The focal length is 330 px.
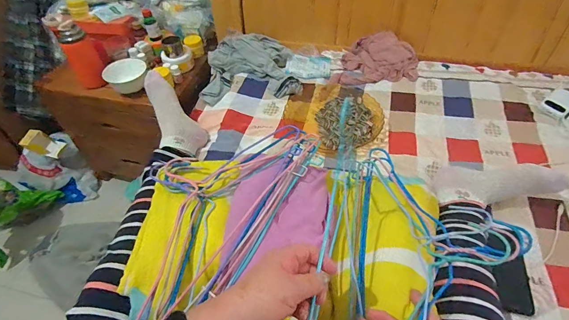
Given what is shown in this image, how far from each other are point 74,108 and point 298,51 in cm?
84.0

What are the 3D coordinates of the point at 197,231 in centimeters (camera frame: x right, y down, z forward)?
(-13.7, 11.2, 52.0)

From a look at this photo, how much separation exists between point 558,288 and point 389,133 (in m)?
0.463

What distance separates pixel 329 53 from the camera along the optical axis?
1.090 m

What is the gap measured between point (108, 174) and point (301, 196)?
44.72 inches

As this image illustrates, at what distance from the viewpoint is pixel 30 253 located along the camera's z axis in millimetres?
1166

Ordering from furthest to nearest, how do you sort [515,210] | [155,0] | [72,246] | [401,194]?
[72,246] → [155,0] → [515,210] → [401,194]

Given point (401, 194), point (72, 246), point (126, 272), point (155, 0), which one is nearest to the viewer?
point (126, 272)

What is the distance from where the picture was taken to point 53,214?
51.93 inches

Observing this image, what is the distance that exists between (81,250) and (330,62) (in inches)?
45.68

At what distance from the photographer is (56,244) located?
1.199 m

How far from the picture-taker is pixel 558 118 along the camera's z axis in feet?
2.910

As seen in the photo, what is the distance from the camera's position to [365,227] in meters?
0.553

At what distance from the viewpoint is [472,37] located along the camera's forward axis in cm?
100.4

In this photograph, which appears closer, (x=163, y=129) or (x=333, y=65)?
(x=163, y=129)

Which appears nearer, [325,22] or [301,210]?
[301,210]

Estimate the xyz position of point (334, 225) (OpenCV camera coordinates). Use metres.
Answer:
(0.082, 0.106, 0.543)

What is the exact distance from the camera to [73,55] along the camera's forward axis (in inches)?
41.30

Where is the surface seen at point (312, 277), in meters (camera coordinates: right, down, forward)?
(0.029, 0.124, 0.353)

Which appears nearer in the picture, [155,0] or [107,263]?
[107,263]

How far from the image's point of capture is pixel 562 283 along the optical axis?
63.0 cm

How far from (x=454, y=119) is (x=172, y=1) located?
970 millimetres

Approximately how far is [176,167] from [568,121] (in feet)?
3.226
